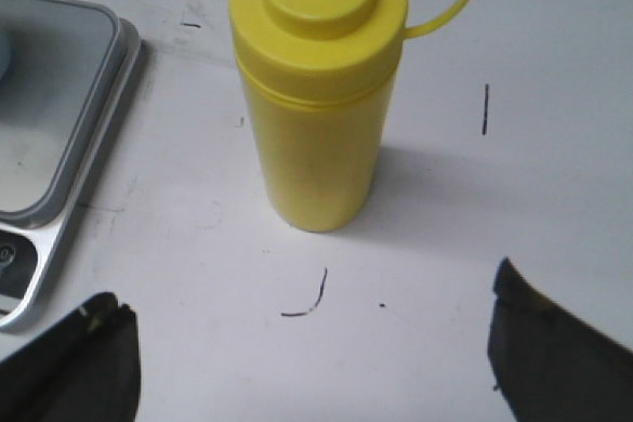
[request] Compute the left/right, up/down and forward/back components of the move to the bottle at (318, 1), in the hand frame. Answer in metres.
[reply] Travel 0.002 m to the right, 0.065 m up and 0.075 m forward.
[request] From the wrist camera, does the scale at (29, 136) show up left or right of the gripper?
[reply] Left, judging by the image.
[request] Estimate the camera's range to the scale at (29, 136). Answer in metres.
[reply] It's 0.306 m away.
